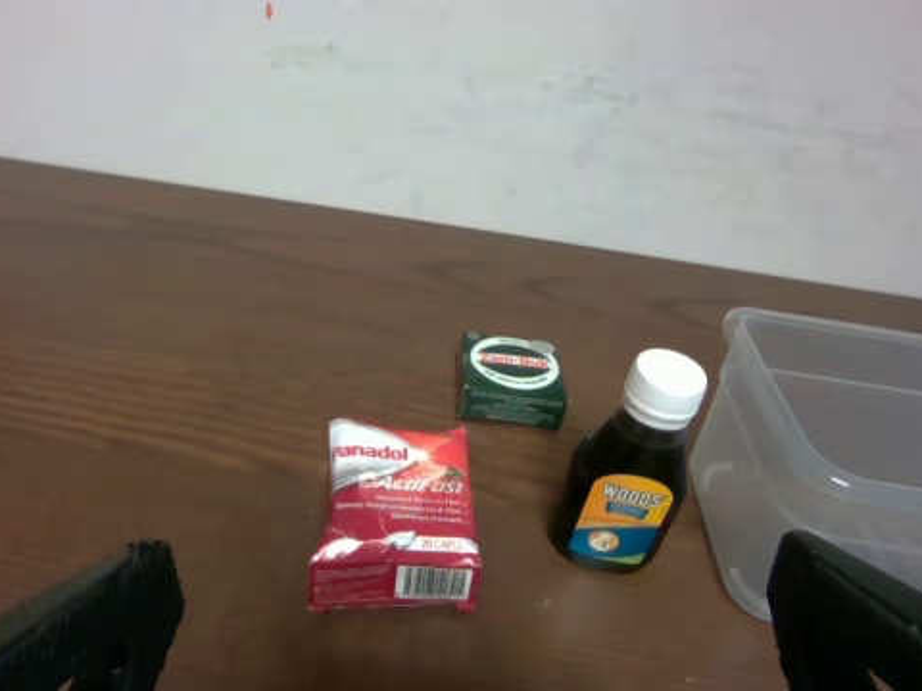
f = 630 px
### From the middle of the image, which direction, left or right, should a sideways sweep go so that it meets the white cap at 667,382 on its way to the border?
Right.

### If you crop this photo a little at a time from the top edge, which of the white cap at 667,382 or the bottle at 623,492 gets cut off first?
The white cap.

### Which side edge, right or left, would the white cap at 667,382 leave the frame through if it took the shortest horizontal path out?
Right.

